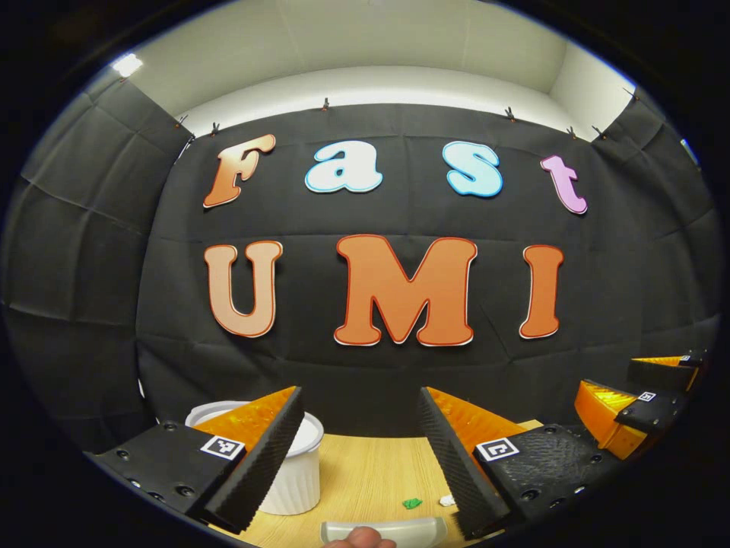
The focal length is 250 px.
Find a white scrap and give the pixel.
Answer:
(446, 500)

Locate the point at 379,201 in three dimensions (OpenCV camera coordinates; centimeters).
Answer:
(3.1, -17.6, 49.8)

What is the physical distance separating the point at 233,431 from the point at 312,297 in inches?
16.76

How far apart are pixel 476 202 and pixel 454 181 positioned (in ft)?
0.238

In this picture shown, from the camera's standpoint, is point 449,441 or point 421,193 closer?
point 449,441

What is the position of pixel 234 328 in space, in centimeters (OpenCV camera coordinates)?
(-30.9, 14.6, 50.5)

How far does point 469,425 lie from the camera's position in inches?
3.03

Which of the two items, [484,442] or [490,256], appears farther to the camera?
[490,256]

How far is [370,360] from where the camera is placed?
1.564 feet

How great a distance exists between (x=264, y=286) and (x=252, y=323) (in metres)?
0.105

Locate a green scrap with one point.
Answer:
(412, 503)

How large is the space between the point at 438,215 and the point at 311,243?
0.911ft

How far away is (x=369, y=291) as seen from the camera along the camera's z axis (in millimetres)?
468

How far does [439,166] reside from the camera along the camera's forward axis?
49.8 centimetres

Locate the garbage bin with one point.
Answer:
[296, 476]

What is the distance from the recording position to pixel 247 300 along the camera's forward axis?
511 millimetres

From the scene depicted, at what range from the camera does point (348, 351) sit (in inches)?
18.74

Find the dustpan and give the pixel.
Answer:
(384,530)

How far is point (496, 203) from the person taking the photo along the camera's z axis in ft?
1.546

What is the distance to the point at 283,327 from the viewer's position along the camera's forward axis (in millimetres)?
488

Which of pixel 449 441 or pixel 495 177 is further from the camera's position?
pixel 495 177
